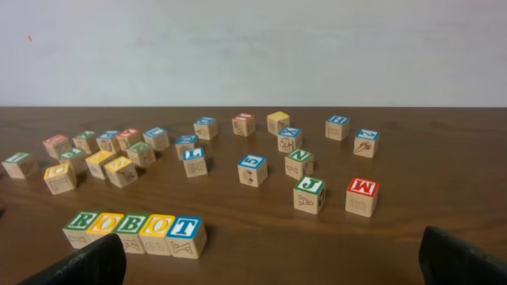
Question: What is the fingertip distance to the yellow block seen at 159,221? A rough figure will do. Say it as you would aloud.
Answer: two hundred forty-six millimetres

